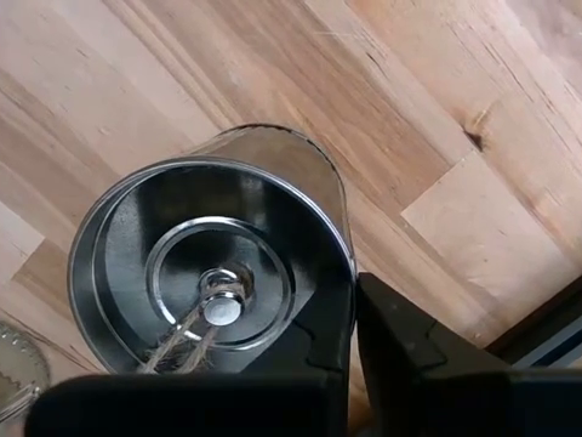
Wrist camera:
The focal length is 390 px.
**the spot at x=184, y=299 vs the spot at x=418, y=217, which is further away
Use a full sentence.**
Of the spot at x=184, y=299 and the spot at x=418, y=217, the one sitting further away is the spot at x=418, y=217.

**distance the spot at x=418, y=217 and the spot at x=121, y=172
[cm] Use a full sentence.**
Between the spot at x=418, y=217 and the spot at x=121, y=172, the distance is 13.9cm.

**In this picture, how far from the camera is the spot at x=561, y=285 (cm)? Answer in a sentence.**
The camera's distance to the spot at x=561, y=285 comes out to 19.1cm.

